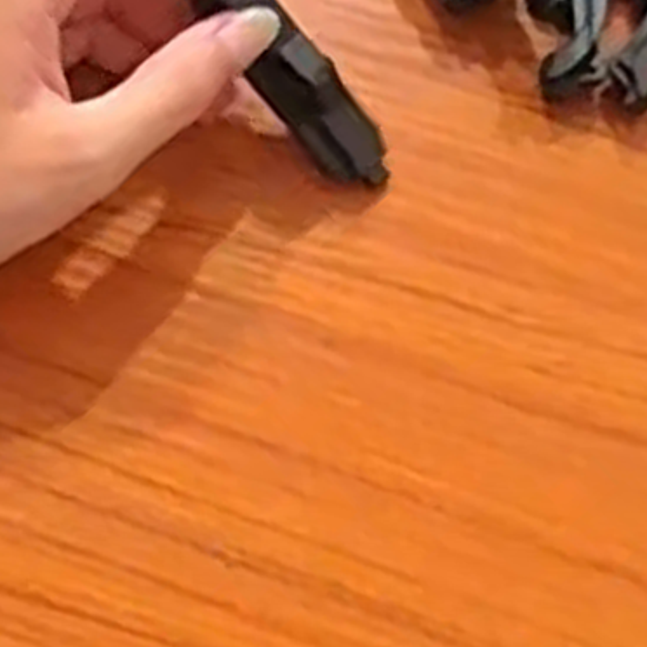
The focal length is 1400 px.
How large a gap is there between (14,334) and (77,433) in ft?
0.10

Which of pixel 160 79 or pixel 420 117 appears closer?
pixel 160 79

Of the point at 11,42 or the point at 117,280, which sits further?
the point at 117,280

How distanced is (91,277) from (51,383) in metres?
0.03

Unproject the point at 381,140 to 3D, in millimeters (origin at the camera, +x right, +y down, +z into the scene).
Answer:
(14, -46, 358)

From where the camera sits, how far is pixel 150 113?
315mm

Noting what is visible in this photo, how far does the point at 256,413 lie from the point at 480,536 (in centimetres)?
6.2

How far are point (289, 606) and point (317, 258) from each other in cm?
8.8

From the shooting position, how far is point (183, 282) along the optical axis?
352 millimetres

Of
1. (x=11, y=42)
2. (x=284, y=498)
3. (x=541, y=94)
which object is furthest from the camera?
(x=541, y=94)

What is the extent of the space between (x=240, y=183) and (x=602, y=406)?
4.21 inches

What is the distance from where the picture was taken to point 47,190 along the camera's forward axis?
30.6 cm

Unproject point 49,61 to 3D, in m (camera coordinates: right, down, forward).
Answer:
(-0.061, -0.058, 0.309)

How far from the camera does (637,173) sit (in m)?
0.37

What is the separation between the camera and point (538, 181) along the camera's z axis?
1.208ft

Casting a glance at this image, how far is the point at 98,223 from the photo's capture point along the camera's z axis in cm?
35.3

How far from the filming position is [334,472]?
13.42 inches

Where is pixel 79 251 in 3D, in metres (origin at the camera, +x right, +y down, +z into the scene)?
(-0.062, -0.018, 0.350)

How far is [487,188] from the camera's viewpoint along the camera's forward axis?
0.37m

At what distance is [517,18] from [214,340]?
118 millimetres

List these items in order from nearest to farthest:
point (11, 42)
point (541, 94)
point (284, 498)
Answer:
point (11, 42) → point (284, 498) → point (541, 94)

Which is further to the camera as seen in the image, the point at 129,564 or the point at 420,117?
the point at 420,117

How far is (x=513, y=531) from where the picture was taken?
34.0cm
